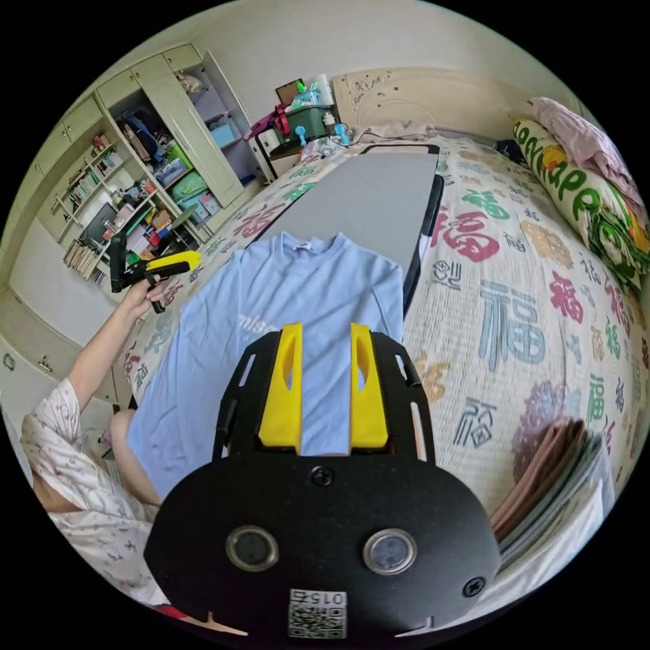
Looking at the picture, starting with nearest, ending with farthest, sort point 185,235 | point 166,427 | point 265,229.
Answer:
point 166,427
point 265,229
point 185,235

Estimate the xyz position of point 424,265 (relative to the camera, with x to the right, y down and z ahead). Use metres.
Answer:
(0.193, -0.130, 0.337)

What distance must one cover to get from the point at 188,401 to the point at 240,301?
260 millimetres

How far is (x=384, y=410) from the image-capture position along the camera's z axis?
2.73 inches

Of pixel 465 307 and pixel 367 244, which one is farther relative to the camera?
pixel 367 244

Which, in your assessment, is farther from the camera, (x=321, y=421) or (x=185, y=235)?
(x=185, y=235)

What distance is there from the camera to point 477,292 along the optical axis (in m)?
0.28

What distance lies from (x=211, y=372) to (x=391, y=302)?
375mm

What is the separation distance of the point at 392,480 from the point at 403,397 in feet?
0.12

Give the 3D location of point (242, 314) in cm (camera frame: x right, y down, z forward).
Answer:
(-19.0, -3.7, 40.8)

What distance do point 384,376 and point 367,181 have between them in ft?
2.44

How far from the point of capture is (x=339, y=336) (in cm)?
30.3

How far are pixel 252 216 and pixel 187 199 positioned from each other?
1971mm

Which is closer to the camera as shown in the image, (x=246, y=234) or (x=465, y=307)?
(x=465, y=307)

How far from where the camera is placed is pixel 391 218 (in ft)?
1.37

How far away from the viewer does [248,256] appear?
1.671 ft

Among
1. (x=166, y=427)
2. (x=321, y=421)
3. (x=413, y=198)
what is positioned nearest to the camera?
(x=321, y=421)

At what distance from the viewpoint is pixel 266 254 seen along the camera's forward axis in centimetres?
48.3

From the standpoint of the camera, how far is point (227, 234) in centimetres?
73.3

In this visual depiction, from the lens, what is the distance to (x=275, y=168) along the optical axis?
1.47 metres

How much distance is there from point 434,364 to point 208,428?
41.4cm

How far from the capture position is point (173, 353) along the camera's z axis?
0.43 metres

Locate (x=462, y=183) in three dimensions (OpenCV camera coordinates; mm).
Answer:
(486, -522, 453)
